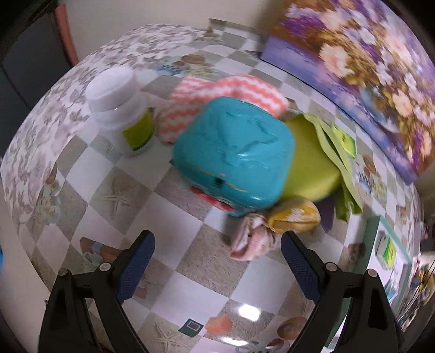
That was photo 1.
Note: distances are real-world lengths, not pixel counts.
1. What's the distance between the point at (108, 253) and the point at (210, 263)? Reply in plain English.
Straight-line distance, the point at (108, 253) to the point at (210, 263): 12.1 centimetres.
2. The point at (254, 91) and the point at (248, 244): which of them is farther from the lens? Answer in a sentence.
In this photo, of the point at (254, 91) and the point at (248, 244), the more distant one is the point at (254, 91).
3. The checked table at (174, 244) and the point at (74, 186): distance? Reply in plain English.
Straight-line distance, the checked table at (174, 244) to the point at (74, 186): 16.3 centimetres.
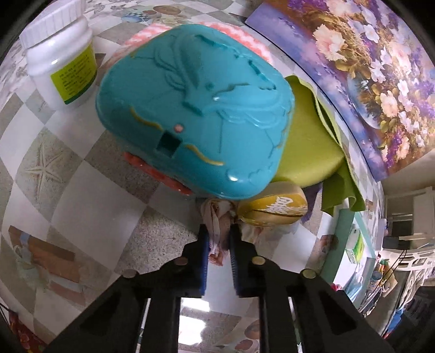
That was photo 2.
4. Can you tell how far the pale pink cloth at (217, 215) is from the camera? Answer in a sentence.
Looking through the camera, the pale pink cloth at (217, 215) is about 11.8 centimetres away.
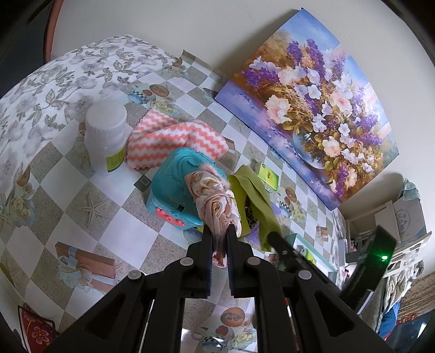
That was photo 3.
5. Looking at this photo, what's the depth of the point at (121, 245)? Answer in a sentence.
The distance between the lens and the point at (121, 245) is 19.1 centimetres.
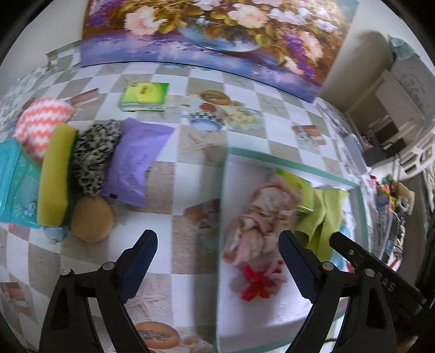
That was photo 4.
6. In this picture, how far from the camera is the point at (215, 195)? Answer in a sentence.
The distance between the lens and the point at (215, 195) is 19.0 centimetres.
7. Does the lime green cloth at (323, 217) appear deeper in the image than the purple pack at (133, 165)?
Yes.
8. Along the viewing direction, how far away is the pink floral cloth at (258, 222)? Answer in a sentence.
Seen from the camera, the pink floral cloth at (258, 222) lies at a depth of 16.0 centimetres.
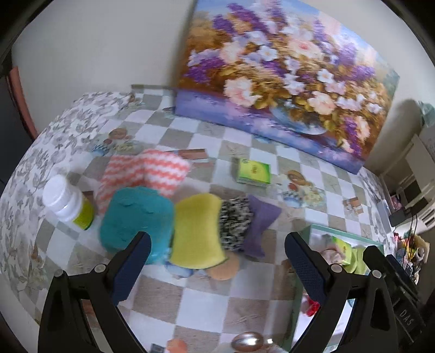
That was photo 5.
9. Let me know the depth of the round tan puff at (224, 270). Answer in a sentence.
The camera sees the round tan puff at (224, 270) at a depth of 22.9 centimetres.
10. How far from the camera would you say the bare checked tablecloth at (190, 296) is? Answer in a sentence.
From where the picture was taken, the bare checked tablecloth at (190, 296) is about 20.0 centimetres away.
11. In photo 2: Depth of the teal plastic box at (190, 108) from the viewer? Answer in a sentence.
The teal plastic box at (190, 108) sits 4.9 centimetres from the camera.
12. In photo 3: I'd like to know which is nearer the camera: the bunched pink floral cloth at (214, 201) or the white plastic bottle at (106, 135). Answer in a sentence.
Comparing the bunched pink floral cloth at (214, 201) and the white plastic bottle at (106, 135), the smaller distance from the camera belongs to the bunched pink floral cloth.
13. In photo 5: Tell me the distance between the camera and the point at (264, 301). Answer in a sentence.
The estimated depth of the point at (264, 301) from the camera is 20.8 centimetres.
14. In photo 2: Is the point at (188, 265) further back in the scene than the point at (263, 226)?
No.
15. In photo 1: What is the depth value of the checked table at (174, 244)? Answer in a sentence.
From where the picture was taken, the checked table at (174, 244) is about 16.7 centimetres away.
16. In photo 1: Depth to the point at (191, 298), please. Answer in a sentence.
The depth of the point at (191, 298) is 15.0 centimetres.
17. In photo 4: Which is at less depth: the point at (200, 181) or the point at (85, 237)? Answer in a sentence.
Comparing how far the point at (200, 181) and the point at (85, 237) are from the camera, the nearer is the point at (85, 237).
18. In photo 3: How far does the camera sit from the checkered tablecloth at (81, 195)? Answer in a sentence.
As far as I can tell, the checkered tablecloth at (81, 195) is 18.0 centimetres from the camera.
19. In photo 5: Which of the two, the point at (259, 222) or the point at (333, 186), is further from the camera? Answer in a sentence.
As for the point at (259, 222) and the point at (333, 186), the farther away is the point at (333, 186).
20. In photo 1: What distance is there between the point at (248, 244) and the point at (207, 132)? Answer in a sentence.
Going straight from the point at (248, 244) to the point at (207, 132) covers 10.8 centimetres.
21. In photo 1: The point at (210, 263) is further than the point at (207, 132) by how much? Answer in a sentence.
Compared with the point at (207, 132), the point at (210, 263) is farther from the lens by 5.5 centimetres.
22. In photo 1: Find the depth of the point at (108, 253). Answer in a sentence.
The point at (108, 253) has a depth from the camera of 15.2 centimetres.
